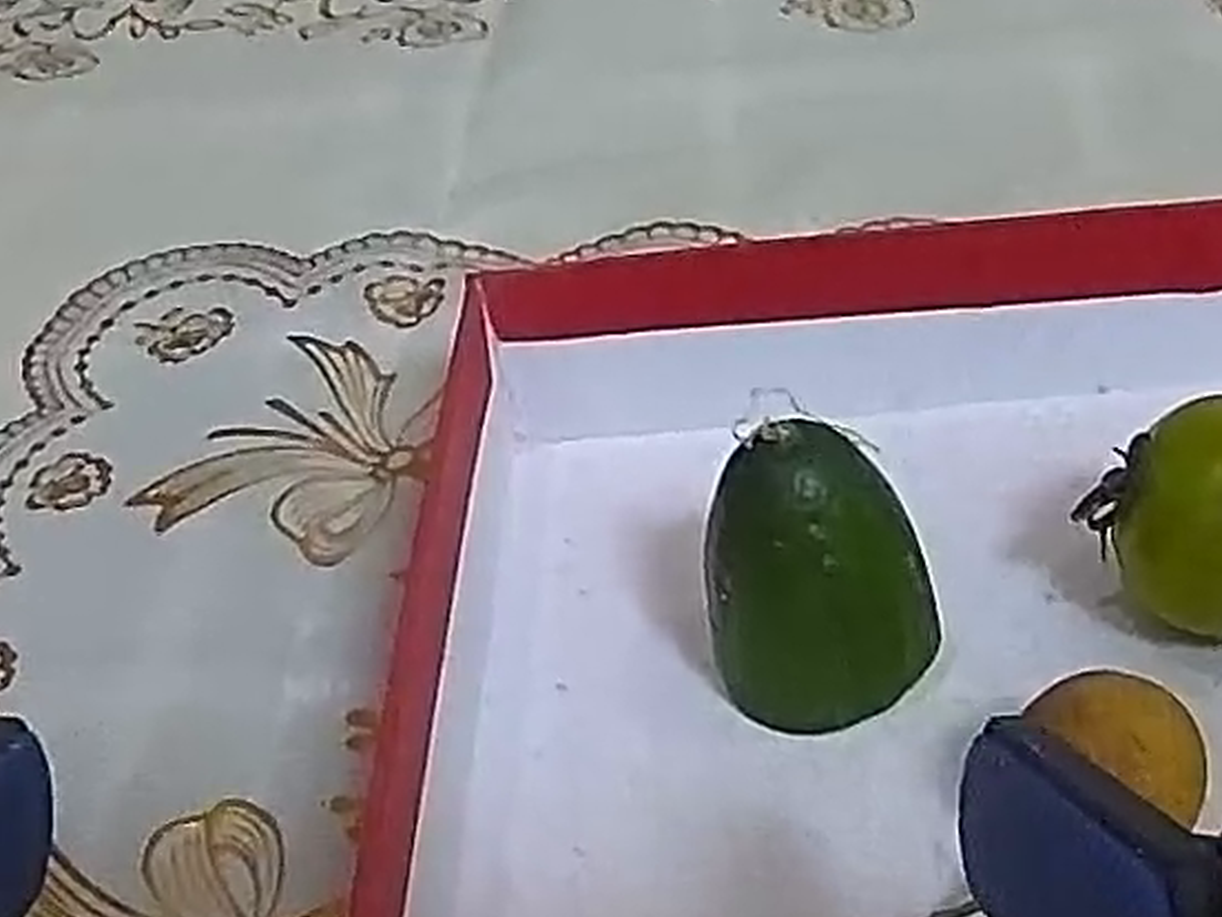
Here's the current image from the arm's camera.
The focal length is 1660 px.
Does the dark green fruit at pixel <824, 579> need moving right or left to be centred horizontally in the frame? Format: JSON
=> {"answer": "left"}
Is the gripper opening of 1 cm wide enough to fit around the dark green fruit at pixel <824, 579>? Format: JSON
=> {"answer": false}
